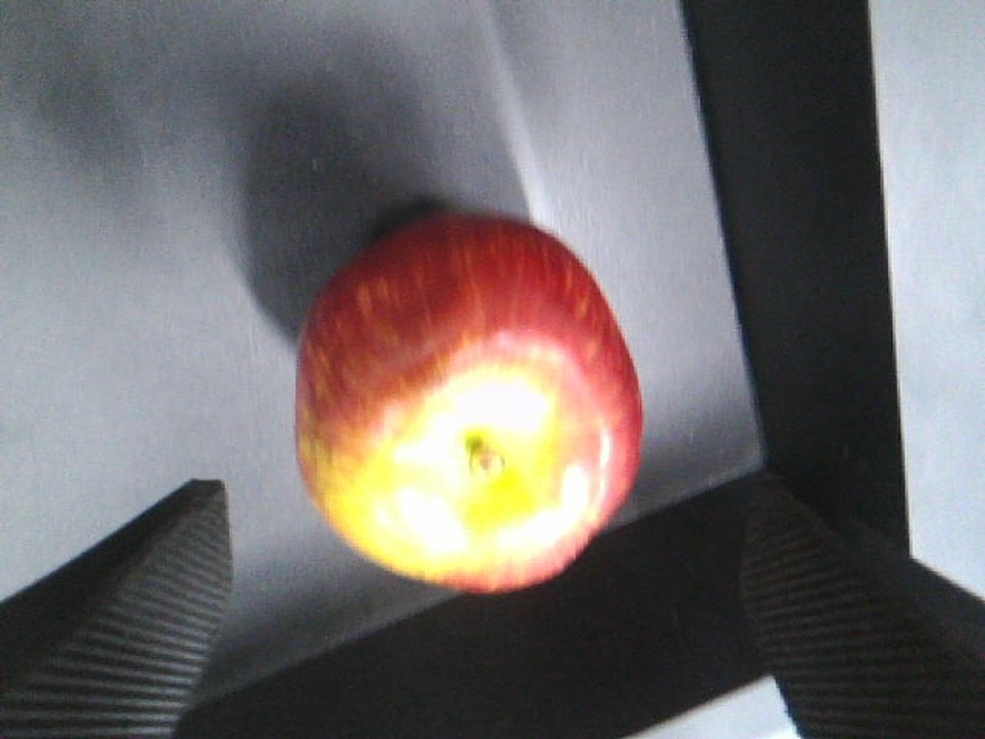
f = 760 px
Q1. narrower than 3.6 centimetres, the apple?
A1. No

